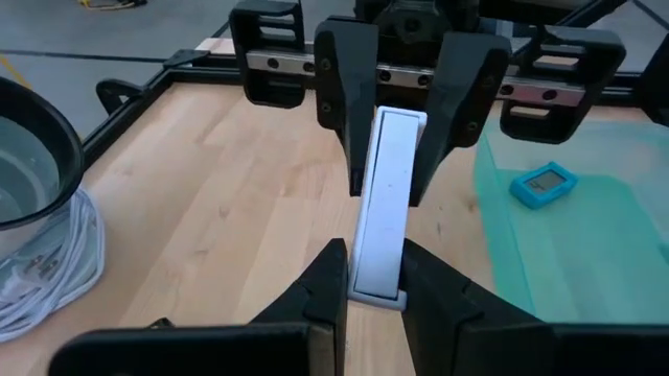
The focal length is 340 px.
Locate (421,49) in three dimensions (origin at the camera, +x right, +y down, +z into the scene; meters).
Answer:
(0.042, -0.071, 0.168)

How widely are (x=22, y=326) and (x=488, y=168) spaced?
1.402ft

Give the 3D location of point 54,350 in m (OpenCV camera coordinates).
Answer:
(-0.226, 0.127, 0.268)

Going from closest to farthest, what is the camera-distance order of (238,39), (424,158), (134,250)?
(424,158), (238,39), (134,250)

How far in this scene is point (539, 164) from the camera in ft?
1.270

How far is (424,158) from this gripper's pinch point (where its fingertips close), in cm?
4.2

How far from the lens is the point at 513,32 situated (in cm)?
67.6

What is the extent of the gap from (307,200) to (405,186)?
277mm

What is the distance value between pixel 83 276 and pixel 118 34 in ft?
11.443

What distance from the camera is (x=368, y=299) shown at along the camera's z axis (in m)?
0.088

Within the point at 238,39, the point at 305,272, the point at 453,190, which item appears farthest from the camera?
the point at 453,190

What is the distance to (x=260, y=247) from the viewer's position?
0.331 meters

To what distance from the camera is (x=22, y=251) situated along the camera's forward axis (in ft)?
0.901

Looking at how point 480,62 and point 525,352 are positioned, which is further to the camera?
point 480,62

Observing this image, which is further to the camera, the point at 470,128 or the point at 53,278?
the point at 53,278

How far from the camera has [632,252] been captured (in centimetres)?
31.3

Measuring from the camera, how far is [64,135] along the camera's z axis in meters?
0.244

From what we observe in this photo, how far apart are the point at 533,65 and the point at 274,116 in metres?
0.377

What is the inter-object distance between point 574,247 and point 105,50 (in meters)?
3.453

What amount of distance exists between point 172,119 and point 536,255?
1.602 feet

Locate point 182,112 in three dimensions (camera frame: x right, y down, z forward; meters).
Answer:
(-0.231, -0.118, 0.502)

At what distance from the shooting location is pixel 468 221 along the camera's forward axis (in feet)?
1.128

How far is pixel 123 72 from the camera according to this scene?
247.1 cm

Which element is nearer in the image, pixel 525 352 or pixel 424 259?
pixel 525 352

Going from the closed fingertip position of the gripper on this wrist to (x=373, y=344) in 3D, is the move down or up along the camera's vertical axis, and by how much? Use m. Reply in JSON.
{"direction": "down", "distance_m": 0.101}

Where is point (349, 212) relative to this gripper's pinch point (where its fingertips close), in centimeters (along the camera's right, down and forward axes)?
(0.3, 0.3, 24.8)

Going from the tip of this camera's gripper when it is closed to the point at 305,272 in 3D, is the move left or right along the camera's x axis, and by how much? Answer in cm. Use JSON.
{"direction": "left", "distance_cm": 1.8}
